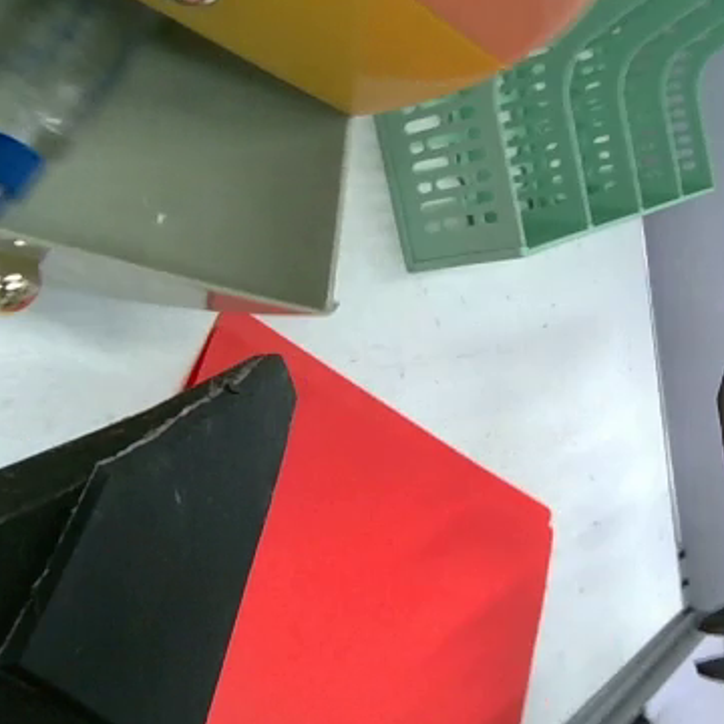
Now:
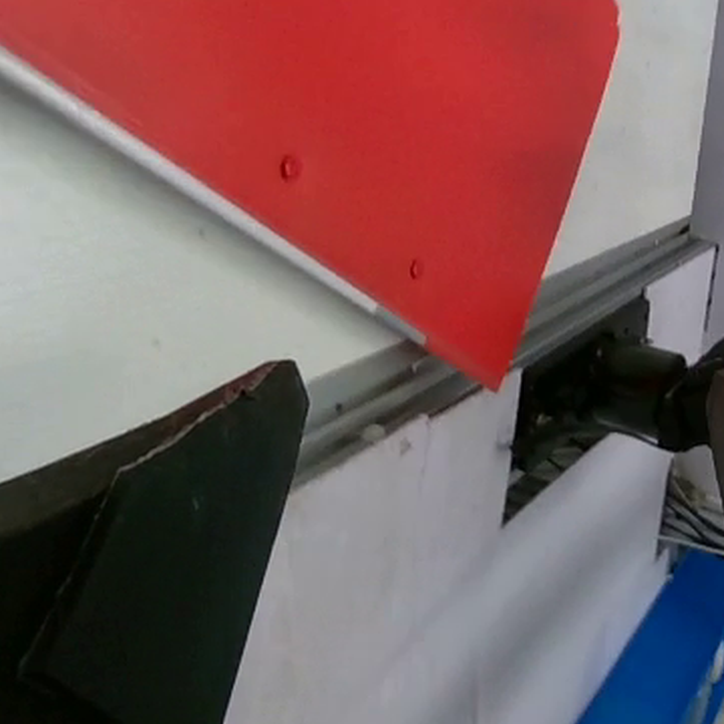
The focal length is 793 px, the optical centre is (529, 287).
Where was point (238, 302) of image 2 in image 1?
out of view
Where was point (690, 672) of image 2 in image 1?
out of view
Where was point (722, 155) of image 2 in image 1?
[715, 537]
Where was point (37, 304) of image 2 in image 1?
out of view
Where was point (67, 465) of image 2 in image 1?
on the gripper
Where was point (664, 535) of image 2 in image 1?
out of view
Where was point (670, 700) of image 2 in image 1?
out of view
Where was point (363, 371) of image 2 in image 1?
out of view
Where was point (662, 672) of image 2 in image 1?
out of view
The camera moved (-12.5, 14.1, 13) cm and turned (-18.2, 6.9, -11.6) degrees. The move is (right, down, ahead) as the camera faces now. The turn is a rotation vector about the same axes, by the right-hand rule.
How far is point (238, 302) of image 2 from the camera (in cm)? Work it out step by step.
In image 1: out of view, so can't triangulate
Depth ~ 27.3 cm
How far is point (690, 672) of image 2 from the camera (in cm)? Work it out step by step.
In image 1: out of view, so can't triangulate
Depth ~ 83.2 cm
